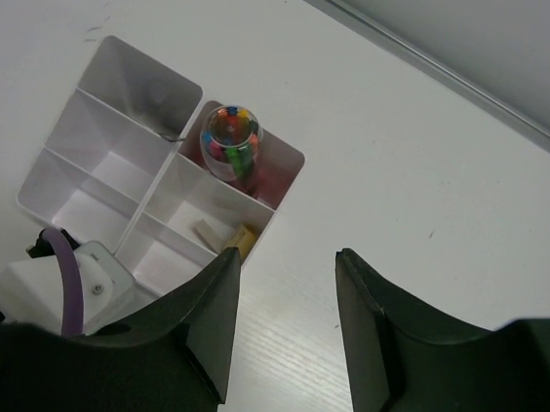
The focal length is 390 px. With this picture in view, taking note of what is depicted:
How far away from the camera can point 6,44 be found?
17.19 inches

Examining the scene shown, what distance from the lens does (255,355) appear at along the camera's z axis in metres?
0.38

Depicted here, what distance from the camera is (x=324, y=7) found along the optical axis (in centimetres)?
54.3

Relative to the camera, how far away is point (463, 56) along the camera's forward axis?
54.9cm

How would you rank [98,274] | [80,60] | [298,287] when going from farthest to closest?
[80,60]
[298,287]
[98,274]

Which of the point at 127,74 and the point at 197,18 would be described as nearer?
the point at 127,74

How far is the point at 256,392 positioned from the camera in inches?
14.44

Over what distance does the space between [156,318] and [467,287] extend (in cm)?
44.0

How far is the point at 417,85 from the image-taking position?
0.52 m

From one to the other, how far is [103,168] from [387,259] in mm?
324

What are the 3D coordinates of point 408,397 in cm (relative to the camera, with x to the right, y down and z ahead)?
(2.2, 3.1, 6.1)

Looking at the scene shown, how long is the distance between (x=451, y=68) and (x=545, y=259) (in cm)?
30.3

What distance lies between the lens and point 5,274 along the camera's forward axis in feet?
0.69

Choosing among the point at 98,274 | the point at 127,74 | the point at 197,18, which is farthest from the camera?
the point at 197,18

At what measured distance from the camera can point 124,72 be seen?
13.63 inches

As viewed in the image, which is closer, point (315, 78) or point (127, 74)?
point (127, 74)

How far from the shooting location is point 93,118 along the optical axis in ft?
1.14

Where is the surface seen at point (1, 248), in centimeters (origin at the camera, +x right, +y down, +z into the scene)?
(-25.5, 4.0, 36.9)

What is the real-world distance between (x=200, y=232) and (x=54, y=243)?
17.8 cm

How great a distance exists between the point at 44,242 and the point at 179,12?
382 mm

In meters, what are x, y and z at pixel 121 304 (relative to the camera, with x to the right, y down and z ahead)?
(-0.090, 0.058, 0.231)

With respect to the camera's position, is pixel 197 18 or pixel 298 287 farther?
pixel 197 18

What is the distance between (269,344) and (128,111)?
279 millimetres
